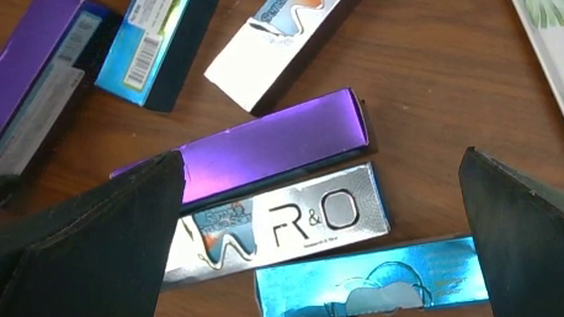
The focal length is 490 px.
Operator: To drag the glossy blue carton at pixel x=429, y=275 away from the centre of the photo, which way should it be pulled, left or right?
Robot: right
Operator: If a hook dragged the teal carton at pixel x=155, y=47 horizontally until it lined up with the picture's centre, would it move left or right?
Robot: right
Operator: To get rid of the teal carton at pixel x=155, y=47 with a single half-width crop, which side should I cut away, left or right?
Robot: left
